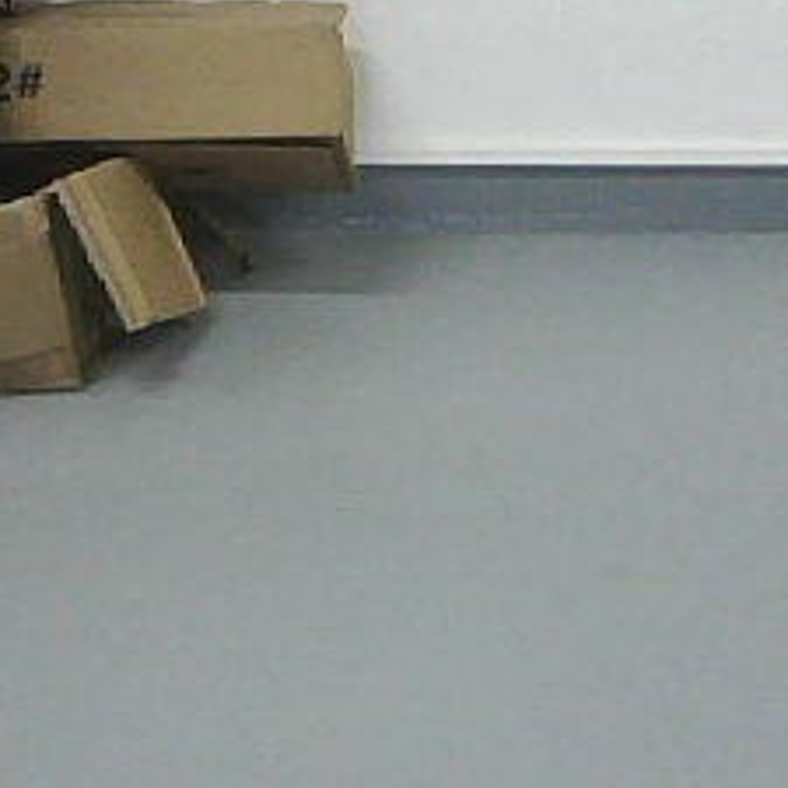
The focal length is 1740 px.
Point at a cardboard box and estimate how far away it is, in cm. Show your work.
Location: (225, 92)
Edges: (164, 5), (164, 180)
Size in pixels = 180 − 5 = 175 px
True size ≈ 24.5 cm
Distance from the camera = focal length × true size / size in pixels = 1740 × 24.5 / 175 = 243.6 cm
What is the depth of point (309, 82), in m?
2.286
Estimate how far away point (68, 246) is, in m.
2.183
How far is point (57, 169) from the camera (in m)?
2.340
